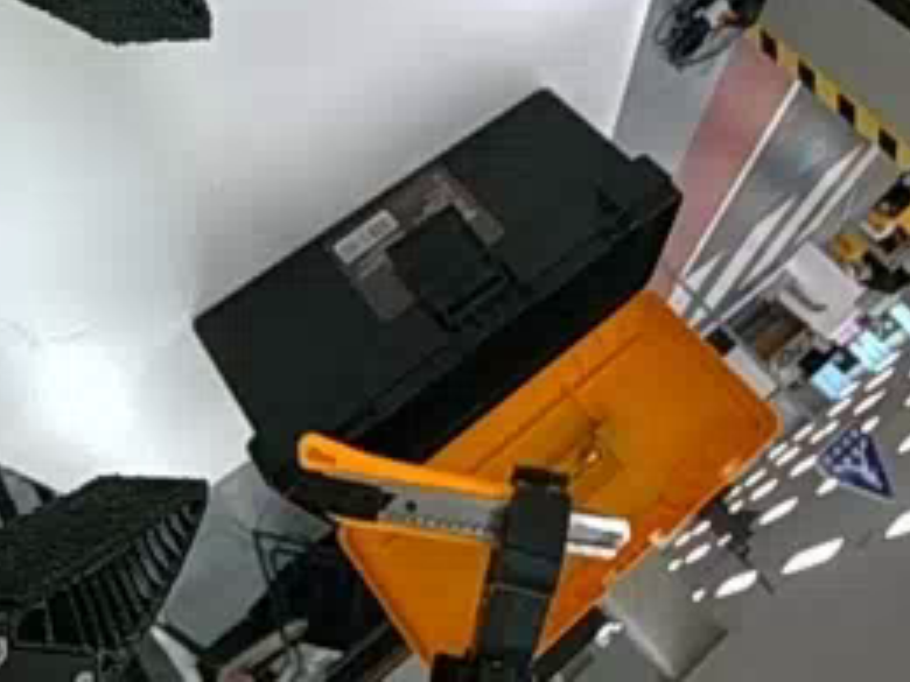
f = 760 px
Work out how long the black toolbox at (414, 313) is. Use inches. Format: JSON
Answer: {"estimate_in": 13.1}
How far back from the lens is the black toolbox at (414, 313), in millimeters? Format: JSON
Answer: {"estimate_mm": 523}
